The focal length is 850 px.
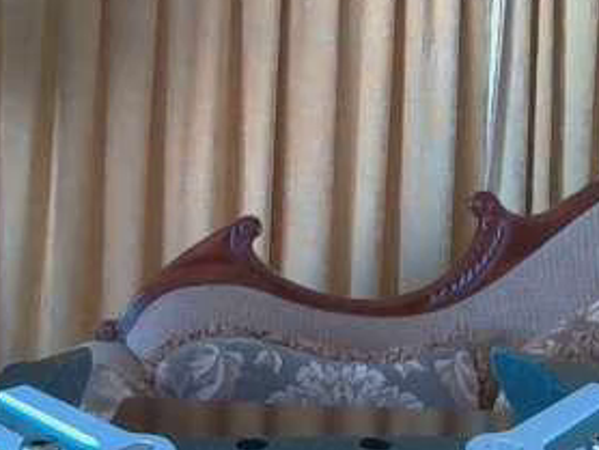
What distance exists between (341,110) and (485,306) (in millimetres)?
797

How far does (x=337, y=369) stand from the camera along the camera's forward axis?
1788 millimetres

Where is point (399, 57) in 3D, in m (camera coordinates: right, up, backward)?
(0.297, 0.503, -2.523)

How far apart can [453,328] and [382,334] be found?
0.551 feet

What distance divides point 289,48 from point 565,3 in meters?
0.84

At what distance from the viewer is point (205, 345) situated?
1754mm

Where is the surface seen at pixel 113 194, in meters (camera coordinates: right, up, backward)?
(-0.563, 0.092, -2.536)

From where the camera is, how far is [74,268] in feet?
8.39

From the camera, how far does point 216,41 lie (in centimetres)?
249.5

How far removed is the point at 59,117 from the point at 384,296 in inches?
43.96

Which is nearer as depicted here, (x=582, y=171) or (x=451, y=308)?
(x=451, y=308)

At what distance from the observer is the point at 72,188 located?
252.8 centimetres

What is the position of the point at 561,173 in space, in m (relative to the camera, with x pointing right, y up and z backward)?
(0.789, 0.160, -2.607)

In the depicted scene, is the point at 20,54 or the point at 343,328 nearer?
the point at 343,328

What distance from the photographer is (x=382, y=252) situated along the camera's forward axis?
8.453 ft

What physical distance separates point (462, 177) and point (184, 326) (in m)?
1.05

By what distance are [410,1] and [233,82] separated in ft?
1.90

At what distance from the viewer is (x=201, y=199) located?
252.9 centimetres

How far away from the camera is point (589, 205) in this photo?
6.716ft

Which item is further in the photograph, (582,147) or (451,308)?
(582,147)

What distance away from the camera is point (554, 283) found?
199.6 cm
